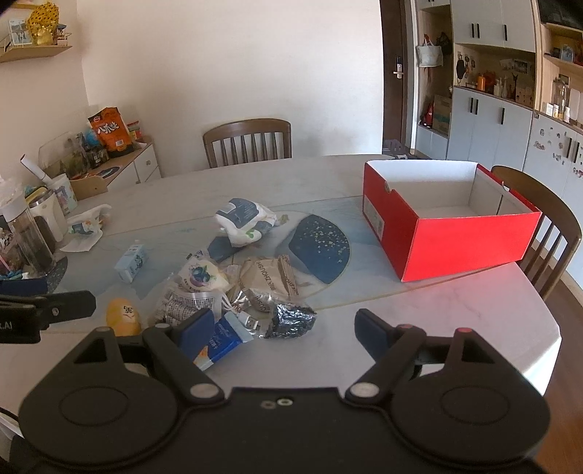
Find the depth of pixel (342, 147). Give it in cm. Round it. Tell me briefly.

Seen from the camera, pixel (342, 147) lies at a depth of 146cm.

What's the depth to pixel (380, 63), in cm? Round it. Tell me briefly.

Pixel (380, 63) appears at a camera distance of 116cm.

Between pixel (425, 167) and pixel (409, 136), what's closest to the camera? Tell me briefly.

Between pixel (425, 167) and pixel (409, 136), the one that comes first in depth is pixel (425, 167).

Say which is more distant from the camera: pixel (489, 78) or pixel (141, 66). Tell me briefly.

Seen from the camera, of pixel (489, 78) and pixel (141, 66) the further one is pixel (489, 78).

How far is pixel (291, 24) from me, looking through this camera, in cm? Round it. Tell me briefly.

The depth of pixel (291, 24) is 101cm.

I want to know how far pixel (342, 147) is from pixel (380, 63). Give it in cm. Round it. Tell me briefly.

The real-world distance between pixel (342, 147) and pixel (380, 63) is approximately 55cm.

